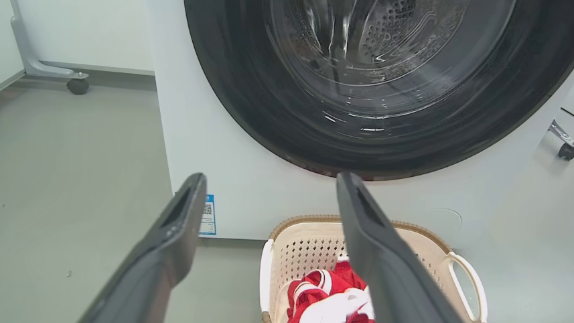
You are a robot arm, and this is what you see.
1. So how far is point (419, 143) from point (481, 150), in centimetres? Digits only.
10
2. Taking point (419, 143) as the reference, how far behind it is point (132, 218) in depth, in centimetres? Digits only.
20
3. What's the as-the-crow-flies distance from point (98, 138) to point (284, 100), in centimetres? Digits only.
72
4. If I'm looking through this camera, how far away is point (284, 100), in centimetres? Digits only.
47
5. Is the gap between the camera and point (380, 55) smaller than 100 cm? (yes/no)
yes
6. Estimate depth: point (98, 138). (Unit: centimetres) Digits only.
94
